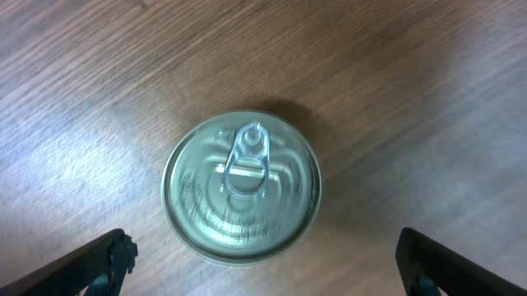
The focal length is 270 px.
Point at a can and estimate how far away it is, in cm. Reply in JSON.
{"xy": [242, 181], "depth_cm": 12.6}
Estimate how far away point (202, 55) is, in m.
0.14
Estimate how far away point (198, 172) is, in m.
0.13
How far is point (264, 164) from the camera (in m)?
0.12
